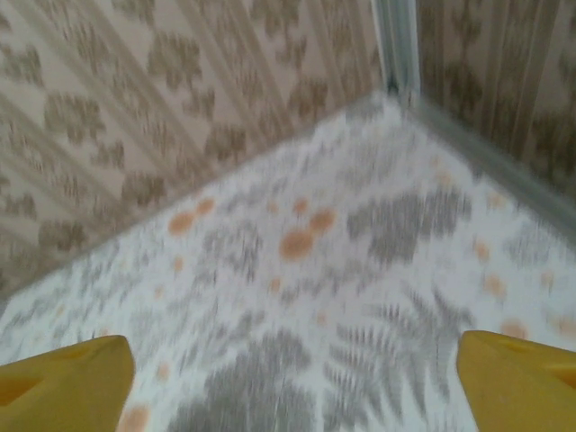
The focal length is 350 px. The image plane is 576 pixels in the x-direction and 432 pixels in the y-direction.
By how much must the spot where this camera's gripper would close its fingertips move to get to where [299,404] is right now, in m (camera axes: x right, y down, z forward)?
(0.006, 0.127, 0.208)

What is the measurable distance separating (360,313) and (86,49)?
15.91 inches

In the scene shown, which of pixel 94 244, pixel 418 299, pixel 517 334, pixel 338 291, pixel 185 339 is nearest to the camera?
pixel 517 334

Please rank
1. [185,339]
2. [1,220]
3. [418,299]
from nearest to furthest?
[418,299]
[185,339]
[1,220]

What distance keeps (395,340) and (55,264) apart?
1.724ft

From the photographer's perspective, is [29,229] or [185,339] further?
[29,229]

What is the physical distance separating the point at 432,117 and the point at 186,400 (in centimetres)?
43.9

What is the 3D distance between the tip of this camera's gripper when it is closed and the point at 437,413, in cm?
23.5

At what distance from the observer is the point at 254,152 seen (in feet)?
1.773

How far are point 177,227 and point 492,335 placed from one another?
1.479ft

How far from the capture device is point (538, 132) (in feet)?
1.186

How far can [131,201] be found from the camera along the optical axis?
0.529 meters

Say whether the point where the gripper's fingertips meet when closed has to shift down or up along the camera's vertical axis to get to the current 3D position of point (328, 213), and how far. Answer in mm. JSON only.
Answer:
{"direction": "up", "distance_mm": 38}

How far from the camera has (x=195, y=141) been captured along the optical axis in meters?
0.503

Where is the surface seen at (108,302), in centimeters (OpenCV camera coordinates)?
(-23.2, 11.1, 44.3)

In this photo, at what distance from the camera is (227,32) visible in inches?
16.70

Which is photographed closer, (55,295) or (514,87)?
(514,87)

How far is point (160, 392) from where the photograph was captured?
1.144 ft

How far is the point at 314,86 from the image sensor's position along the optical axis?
0.516 m

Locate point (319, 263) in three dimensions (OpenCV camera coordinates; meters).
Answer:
(0.030, 0.051, 0.379)

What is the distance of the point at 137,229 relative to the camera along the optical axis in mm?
510

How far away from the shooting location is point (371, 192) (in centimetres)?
41.3

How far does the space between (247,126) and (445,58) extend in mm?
280

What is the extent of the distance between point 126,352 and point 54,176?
466 mm

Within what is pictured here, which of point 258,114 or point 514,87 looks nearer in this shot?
point 514,87

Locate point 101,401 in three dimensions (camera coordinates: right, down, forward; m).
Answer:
(-0.043, 0.043, 0.080)

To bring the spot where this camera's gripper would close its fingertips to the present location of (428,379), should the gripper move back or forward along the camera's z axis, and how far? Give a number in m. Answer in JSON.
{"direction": "forward", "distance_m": 0.188}
